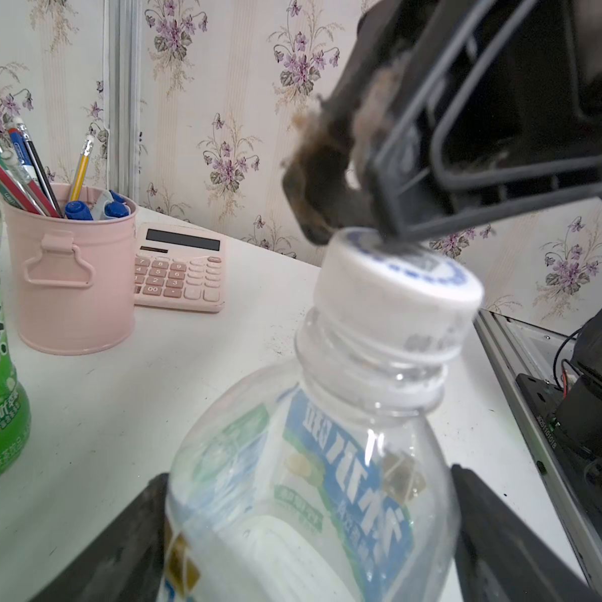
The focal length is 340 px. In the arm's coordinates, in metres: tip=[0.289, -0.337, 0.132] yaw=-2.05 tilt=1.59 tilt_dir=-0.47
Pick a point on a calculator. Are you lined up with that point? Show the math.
Calculator: pixel (179, 272)
Going straight down, the gripper lands: below the picture
Gap right in the picture ~ -0.151 m
Gap up in the picture ~ 0.333 m
Picture right, in the arm's axes = (cos(yaw), sin(yaw)) = (cos(-2.05), sin(-2.05)) = (-0.461, -0.887)
Picture up, in the arm's axes = (-sin(yaw), cos(yaw)) = (0.887, -0.461)
Move = gap right * picture right + gap up * picture up = -0.151 * (-0.461, -0.887) + 0.333 * (0.887, -0.461) = (0.365, -0.020) m
Target = tip + move = (0.289, -0.337) + (0.365, -0.020) = (0.654, -0.357) m
Distance to move = sqrt(0.365**2 + (-0.020)**2) = 0.366 m
Lined up (within 0.02 m)? 0.366 >= 0.02, so no
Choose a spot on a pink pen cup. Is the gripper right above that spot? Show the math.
Pink pen cup: pixel (75, 281)
Going straight down, the gripper lands: below the picture
Gap right in the picture ~ -0.180 m
Gap up in the picture ~ 0.179 m
Picture right, in the arm's axes = (cos(yaw), sin(yaw)) = (cos(-2.05), sin(-2.05)) = (-0.461, -0.887)
Picture up, in the arm's axes = (-sin(yaw), cos(yaw)) = (0.887, -0.461)
Move = gap right * picture right + gap up * picture up = -0.180 * (-0.461, -0.887) + 0.179 * (0.887, -0.461) = (0.242, 0.077) m
Target = tip + move = (0.289, -0.337) + (0.242, 0.077) = (0.531, -0.260) m
Distance to move = sqrt(0.242**2 + 0.077**2) = 0.254 m
Lined up (within 0.02 m)? 0.254 >= 0.02, so no
